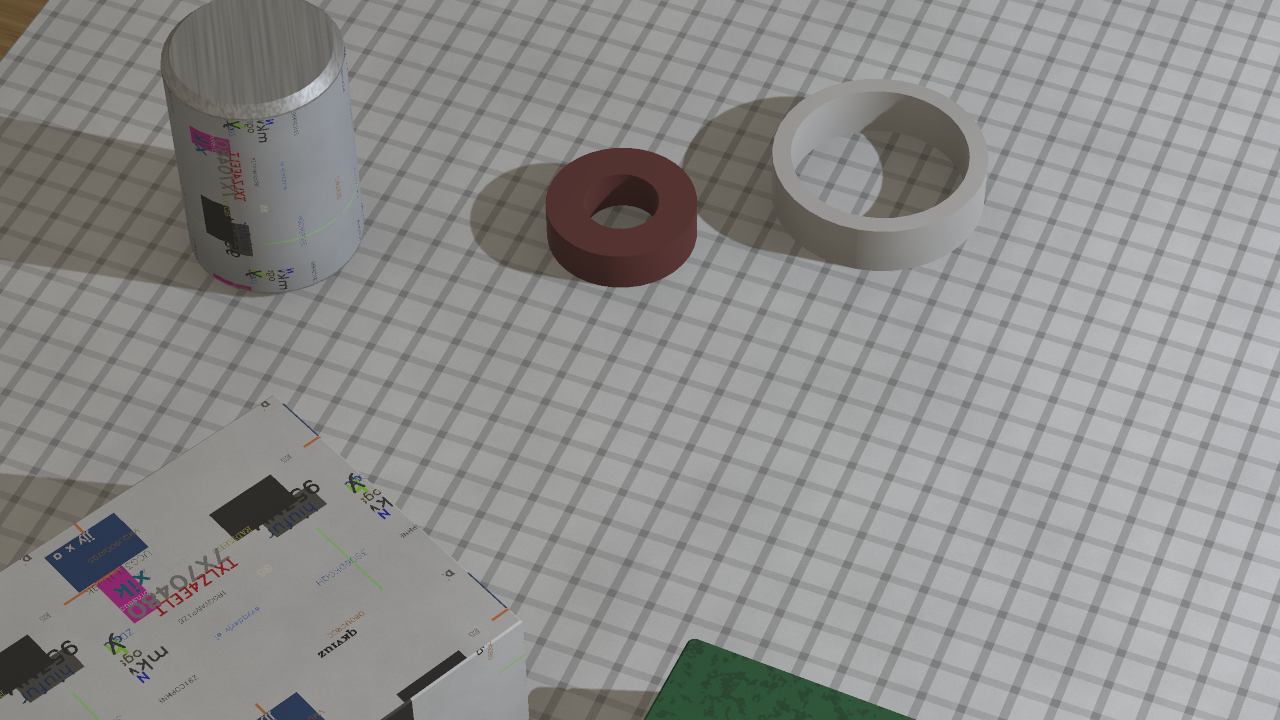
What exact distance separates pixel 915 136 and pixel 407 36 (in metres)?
0.235

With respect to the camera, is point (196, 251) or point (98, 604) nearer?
point (98, 604)

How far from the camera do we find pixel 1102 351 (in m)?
1.338

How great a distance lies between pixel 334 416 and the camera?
1.320m

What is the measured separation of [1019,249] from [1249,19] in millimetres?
182

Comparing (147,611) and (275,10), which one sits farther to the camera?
(275,10)

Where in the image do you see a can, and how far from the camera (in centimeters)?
(264, 142), 129.3 centimeters

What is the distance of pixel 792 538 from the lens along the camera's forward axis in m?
1.276

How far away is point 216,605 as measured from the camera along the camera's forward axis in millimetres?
1175

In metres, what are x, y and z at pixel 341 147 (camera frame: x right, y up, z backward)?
(-0.122, 0.087, -1.325)

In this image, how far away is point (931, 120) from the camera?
4.618 ft

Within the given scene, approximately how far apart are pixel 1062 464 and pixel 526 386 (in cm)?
21.9

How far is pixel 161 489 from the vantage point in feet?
3.975

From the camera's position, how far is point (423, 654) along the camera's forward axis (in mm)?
1160

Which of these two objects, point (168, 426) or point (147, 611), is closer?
point (147, 611)

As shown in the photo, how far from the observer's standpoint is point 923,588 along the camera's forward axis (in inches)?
49.55

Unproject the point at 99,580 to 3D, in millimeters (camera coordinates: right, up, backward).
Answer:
(-197, -80, -1184)

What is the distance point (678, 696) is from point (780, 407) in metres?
0.177
